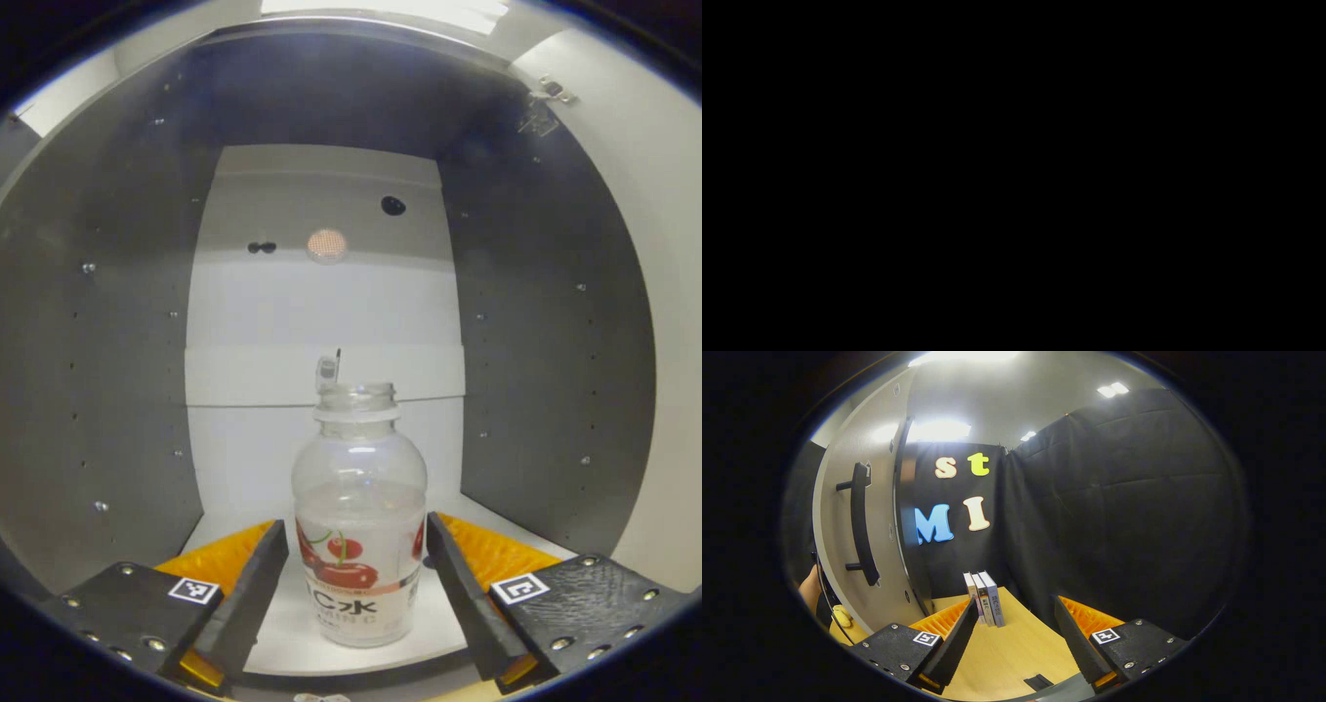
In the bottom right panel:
* **depth gap the surface at (1027, 572) vs the surface at (1089, 550):** 36.0 cm
* **camera depth of the surface at (1102, 453):** 58.4 cm
* **the surface at (1113, 533) depth (from camera):** 59.8 cm
* **estimated depth of the surface at (1043, 579):** 100.8 cm
* **camera-to-surface at (942, 546) distance:** 102.1 cm
* **the surface at (1089, 550) → the surface at (1113, 533) length:** 16.5 cm
